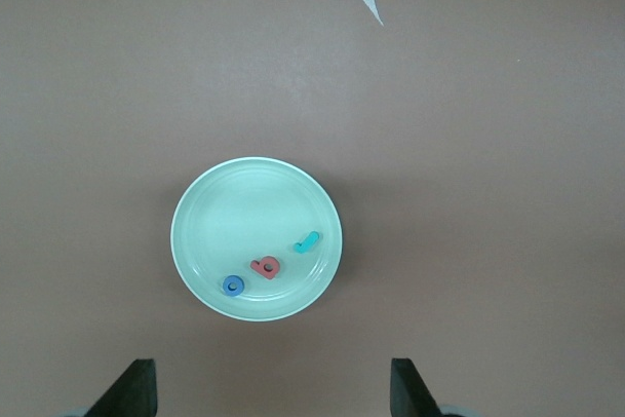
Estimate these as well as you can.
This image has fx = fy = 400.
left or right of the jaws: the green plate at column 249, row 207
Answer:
left
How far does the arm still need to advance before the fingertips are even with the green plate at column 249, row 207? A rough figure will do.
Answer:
0.31 m
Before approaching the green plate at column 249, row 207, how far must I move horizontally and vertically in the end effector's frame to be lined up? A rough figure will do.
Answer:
left: 0.05 m, up: 0.05 m
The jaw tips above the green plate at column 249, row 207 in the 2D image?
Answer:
no
